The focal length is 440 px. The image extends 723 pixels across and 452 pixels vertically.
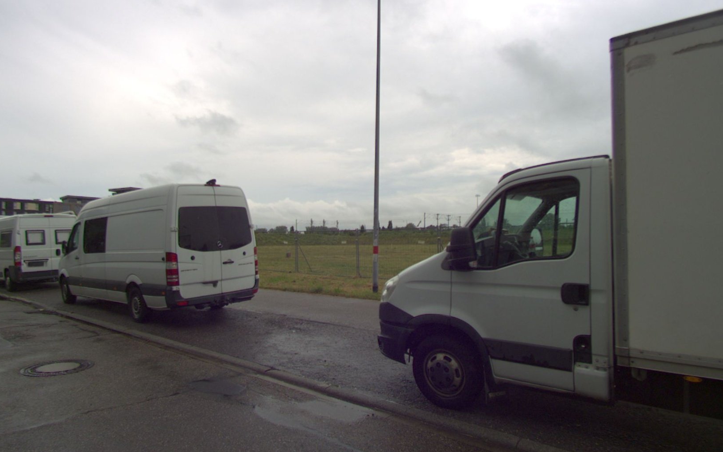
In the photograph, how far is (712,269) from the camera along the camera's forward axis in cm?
288

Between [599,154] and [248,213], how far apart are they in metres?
6.66

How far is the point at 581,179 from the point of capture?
3.52 m

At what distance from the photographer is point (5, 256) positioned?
44.7 ft

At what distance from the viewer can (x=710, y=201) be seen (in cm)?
289

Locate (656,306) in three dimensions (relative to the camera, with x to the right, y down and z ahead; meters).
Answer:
(1.93, 0.52, 3.04)

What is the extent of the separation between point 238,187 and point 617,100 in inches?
264

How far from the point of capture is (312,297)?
1161 cm

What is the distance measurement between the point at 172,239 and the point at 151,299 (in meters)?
1.23

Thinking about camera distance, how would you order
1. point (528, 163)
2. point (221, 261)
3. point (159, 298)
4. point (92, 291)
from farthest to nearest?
1. point (92, 291)
2. point (221, 261)
3. point (159, 298)
4. point (528, 163)

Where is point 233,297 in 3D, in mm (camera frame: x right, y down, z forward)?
(-2471, 1335, 8323)

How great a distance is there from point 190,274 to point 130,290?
2.09 metres

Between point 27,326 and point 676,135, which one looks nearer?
point 676,135

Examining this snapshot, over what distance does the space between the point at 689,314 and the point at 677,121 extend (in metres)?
1.20

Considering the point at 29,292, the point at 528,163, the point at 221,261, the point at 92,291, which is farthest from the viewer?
the point at 29,292

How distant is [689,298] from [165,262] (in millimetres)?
7150

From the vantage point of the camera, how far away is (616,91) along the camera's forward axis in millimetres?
3365

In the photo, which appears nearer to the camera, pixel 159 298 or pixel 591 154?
pixel 591 154

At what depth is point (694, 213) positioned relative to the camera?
294 cm

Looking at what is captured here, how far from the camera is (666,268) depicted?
3.01 metres

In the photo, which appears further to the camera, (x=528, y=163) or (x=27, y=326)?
(x=27, y=326)

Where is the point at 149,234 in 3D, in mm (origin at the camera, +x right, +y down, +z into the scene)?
(-3933, 159, 7910)

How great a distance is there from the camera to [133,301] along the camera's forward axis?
8.36 metres
